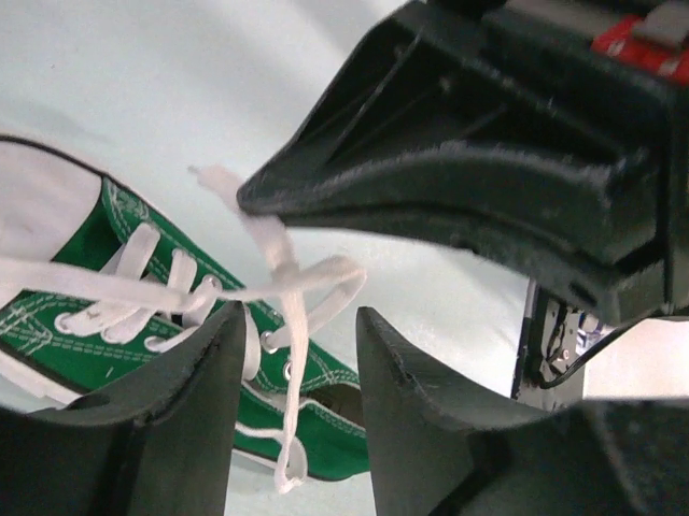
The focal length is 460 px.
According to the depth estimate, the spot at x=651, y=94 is 7.4 centimetres from the camera.
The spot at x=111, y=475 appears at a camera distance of 5.5 centimetres.
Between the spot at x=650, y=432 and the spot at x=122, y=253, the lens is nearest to the spot at x=650, y=432.
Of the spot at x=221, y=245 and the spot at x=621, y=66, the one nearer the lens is the spot at x=621, y=66.
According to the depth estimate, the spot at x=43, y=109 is 20.6 centimetres from the camera.
